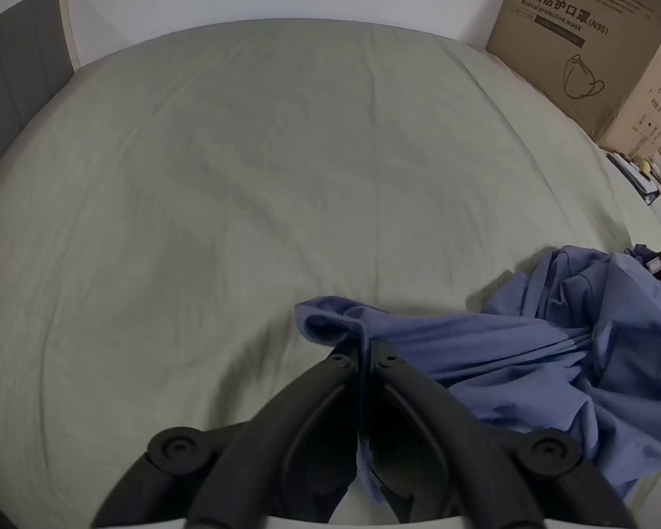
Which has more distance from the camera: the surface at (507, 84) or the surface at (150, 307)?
The surface at (507, 84).
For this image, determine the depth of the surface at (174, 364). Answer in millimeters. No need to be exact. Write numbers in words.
One hundred thirty-five millimetres.
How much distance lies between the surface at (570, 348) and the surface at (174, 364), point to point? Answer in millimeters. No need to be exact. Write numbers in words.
Two hundred sixty-seven millimetres.
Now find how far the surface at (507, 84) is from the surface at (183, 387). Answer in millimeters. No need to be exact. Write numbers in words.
Seven hundred fifty-one millimetres.
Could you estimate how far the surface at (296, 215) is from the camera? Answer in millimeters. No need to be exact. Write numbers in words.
One hundred eighty-eight millimetres.
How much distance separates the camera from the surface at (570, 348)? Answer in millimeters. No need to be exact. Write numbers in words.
One hundred thirty-three millimetres.
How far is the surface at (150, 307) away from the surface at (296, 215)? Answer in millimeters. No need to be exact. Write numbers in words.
One hundred twenty-one millimetres.
